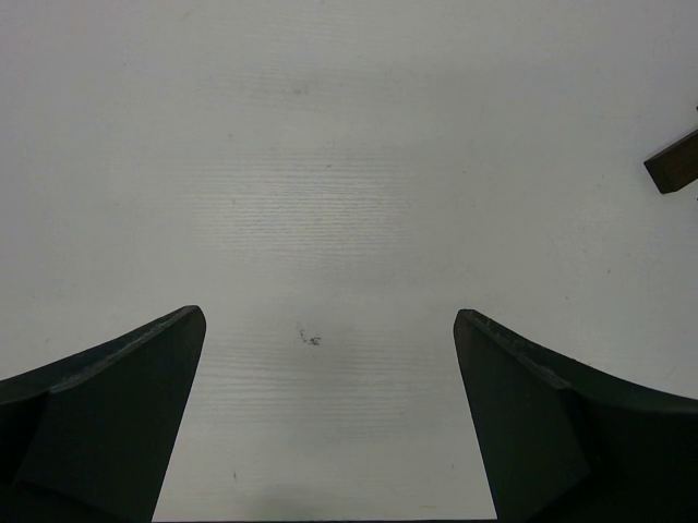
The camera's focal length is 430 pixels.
How far does the hand have to reach forward to get level with the dark brown block at (672, 168)?
=> 181 mm
How far is the dark brown block at (672, 168) displaced sideways from the gripper fingers?
=> right 253 mm
